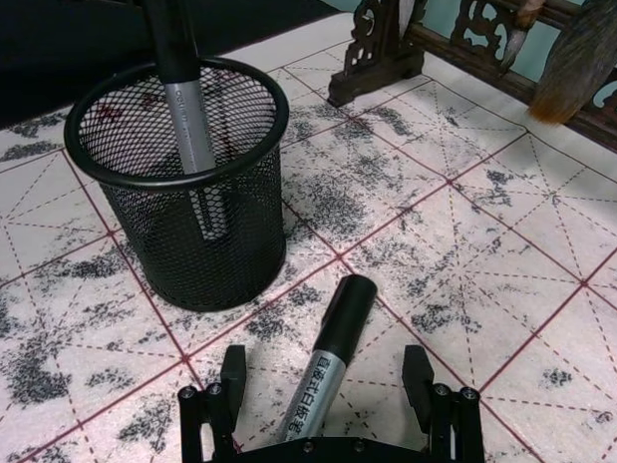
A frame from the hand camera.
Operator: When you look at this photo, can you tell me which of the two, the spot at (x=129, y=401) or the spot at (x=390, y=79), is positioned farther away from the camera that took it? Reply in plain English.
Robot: Comparing the spot at (x=390, y=79) and the spot at (x=129, y=401), the more distant object is the spot at (x=390, y=79).
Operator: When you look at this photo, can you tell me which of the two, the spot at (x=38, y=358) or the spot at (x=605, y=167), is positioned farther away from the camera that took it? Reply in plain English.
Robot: Comparing the spot at (x=605, y=167) and the spot at (x=38, y=358), the more distant object is the spot at (x=605, y=167).
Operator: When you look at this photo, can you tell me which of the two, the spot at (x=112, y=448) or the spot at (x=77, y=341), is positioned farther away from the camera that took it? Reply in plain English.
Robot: Comparing the spot at (x=77, y=341) and the spot at (x=112, y=448), the more distant object is the spot at (x=77, y=341).
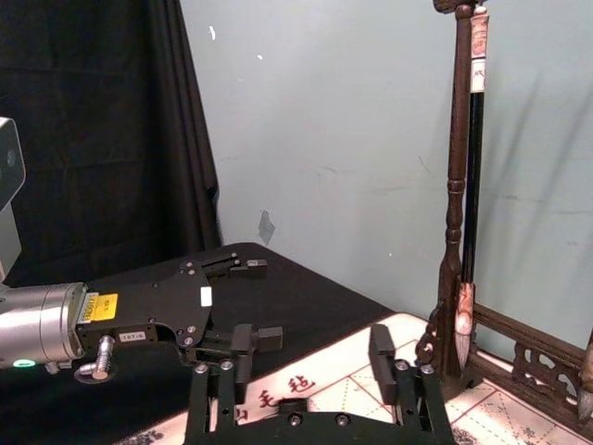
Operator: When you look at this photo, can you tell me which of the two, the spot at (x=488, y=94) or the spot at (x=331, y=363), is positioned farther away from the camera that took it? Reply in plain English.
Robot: Comparing the spot at (x=331, y=363) and the spot at (x=488, y=94), the more distant object is the spot at (x=331, y=363).
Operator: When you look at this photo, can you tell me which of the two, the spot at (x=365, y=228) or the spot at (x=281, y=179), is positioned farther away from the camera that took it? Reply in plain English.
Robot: Comparing the spot at (x=281, y=179) and the spot at (x=365, y=228), the more distant object is the spot at (x=281, y=179).
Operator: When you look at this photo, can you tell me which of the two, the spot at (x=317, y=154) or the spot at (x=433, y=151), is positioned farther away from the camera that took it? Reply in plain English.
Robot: Comparing the spot at (x=433, y=151) and the spot at (x=317, y=154), the more distant object is the spot at (x=317, y=154).
